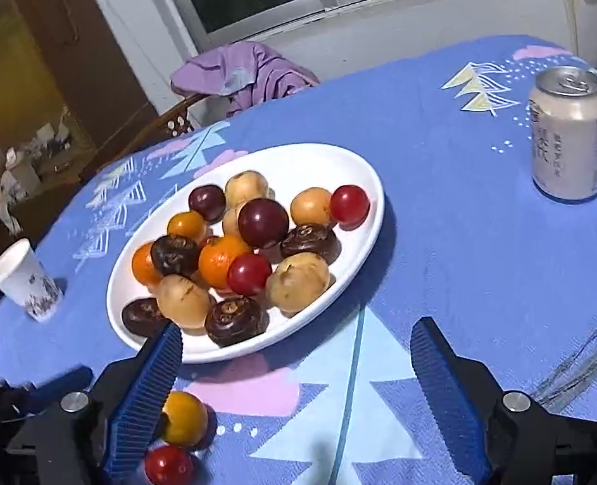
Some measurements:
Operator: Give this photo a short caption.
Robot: Fruit on a blue-covered table
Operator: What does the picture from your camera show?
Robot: It shows a white oval dish of mixed round fruit and other dark and pale items on a blue patterned tablecloth, with a can, a cup and the gripper's dark fingers also in view.
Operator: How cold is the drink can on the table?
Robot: I can't tell the can's temperature from a photo.
Operator: Give me the depth of the surface at (104, 474).
Robot: 6.3cm
Operator: Which of the two, the surface at (490, 15) or the can at (568, 133), is further from the camera?
Robot: the surface at (490, 15)
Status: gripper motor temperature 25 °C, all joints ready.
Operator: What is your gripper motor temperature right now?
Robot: My gripper motor temperature is 25 °C.
